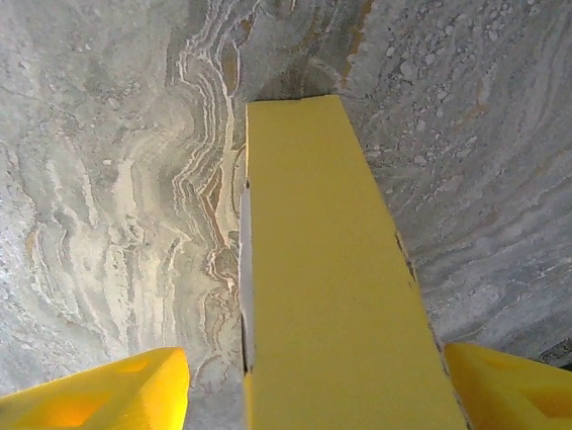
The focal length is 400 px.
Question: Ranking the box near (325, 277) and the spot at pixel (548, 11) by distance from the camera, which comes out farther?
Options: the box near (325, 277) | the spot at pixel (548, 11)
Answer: the spot at pixel (548, 11)

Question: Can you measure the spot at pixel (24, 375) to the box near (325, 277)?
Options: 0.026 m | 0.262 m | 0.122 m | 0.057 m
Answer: 0.262 m

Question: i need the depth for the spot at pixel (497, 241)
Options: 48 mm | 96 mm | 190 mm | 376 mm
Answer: 190 mm

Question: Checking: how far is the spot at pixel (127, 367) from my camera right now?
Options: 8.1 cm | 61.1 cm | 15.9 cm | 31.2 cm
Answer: 8.1 cm

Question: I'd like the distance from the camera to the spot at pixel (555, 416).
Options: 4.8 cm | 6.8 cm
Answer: 6.8 cm

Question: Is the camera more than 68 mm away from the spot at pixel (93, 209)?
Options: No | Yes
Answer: Yes

